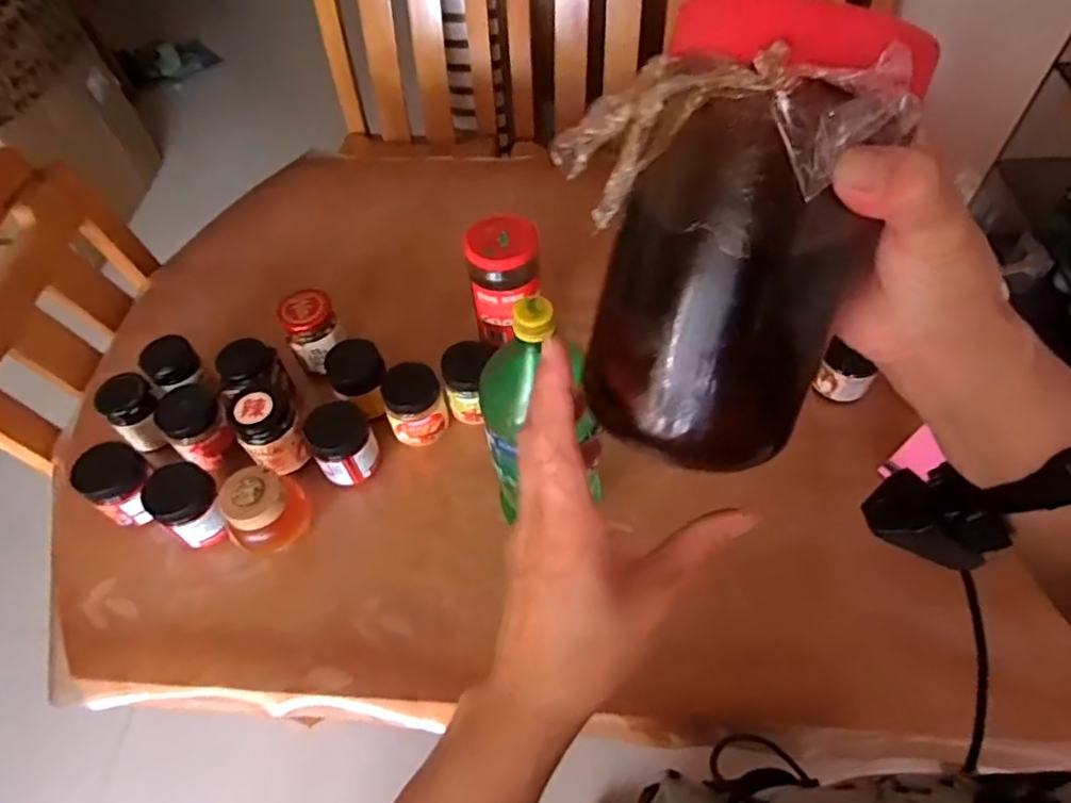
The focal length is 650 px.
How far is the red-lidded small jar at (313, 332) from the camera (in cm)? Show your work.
Endpoints: (293, 292), (324, 375)
Real size ≈ 11.1 cm
Size in pixels = sqrt((324 - 293)^2 + (375 - 292)^2) = 89 px
Distance from the camera = focal length * real size / size in pixels = 650 * 11.1 / 89 = 81.1 cm
